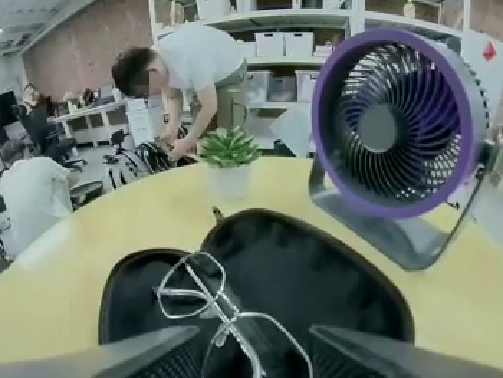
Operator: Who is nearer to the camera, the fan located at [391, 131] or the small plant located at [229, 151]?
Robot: The fan
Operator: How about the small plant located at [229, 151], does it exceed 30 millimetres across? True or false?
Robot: True
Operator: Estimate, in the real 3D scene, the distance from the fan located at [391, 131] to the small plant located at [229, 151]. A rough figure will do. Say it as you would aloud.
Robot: One hundred sixty-two millimetres
